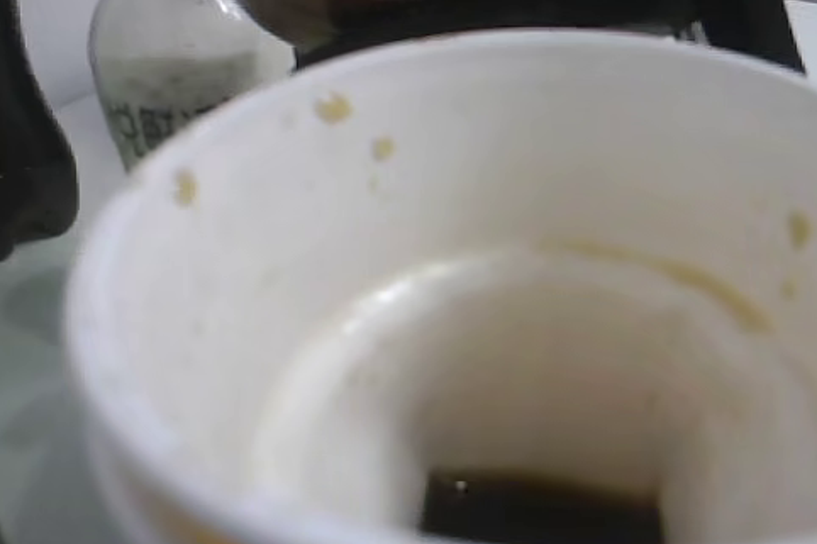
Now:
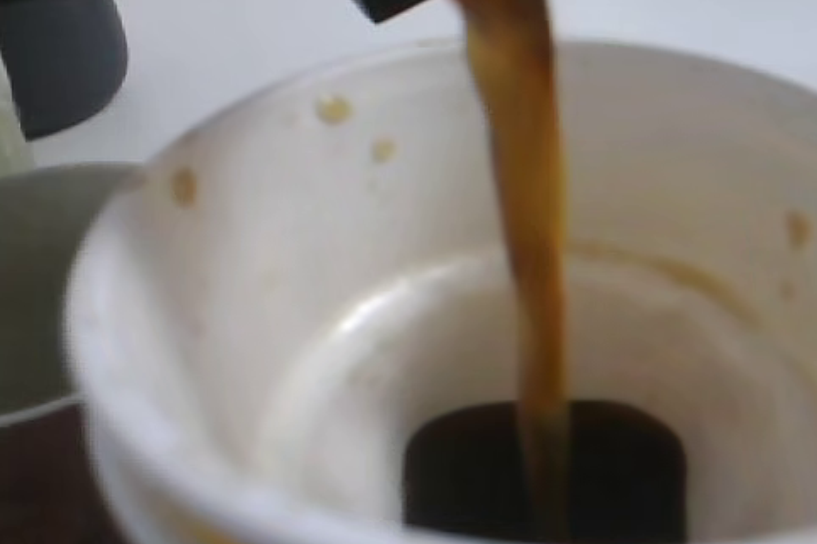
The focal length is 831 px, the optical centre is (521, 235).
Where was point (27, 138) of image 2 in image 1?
hidden
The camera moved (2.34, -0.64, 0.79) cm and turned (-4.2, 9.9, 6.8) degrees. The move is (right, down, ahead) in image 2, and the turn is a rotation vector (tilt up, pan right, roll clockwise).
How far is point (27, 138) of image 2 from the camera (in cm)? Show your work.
In image 1: hidden, so can't triangulate
Depth by eye ≈ 34.2 cm
